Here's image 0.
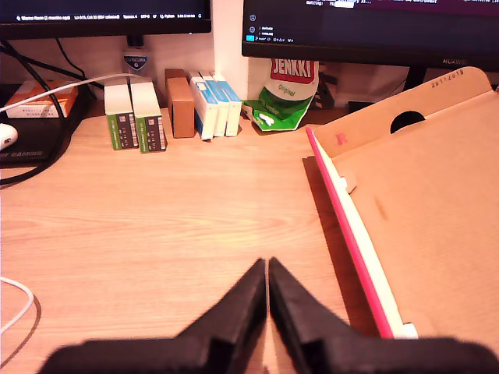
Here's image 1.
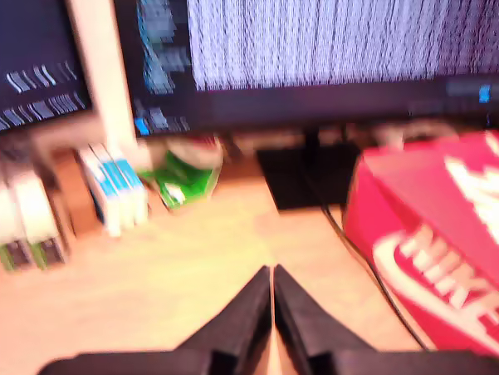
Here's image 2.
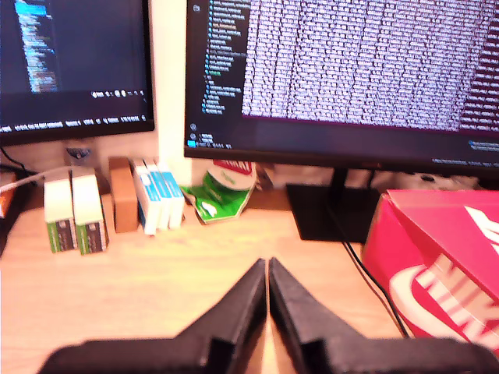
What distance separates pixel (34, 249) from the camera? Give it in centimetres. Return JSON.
{"estimate_cm": 46.7}
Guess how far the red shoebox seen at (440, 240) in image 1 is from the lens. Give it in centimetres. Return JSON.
{"estimate_cm": 35.1}
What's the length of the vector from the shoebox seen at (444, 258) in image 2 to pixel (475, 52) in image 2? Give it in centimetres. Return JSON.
{"estimate_cm": 29.6}
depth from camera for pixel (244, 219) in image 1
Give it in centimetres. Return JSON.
{"estimate_cm": 53.7}
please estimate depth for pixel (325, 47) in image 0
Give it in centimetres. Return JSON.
{"estimate_cm": 46.6}
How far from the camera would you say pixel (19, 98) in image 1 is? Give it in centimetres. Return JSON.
{"estimate_cm": 45.2}
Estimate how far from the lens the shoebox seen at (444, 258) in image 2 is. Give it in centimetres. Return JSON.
{"estimate_cm": 36.3}
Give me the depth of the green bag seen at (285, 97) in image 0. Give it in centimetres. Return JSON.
{"estimate_cm": 58.2}
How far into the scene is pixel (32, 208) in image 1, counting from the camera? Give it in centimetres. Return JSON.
{"estimate_cm": 47.5}
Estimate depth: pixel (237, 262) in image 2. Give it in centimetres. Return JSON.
{"estimate_cm": 48.3}
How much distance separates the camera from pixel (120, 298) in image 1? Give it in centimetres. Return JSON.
{"estimate_cm": 42.6}
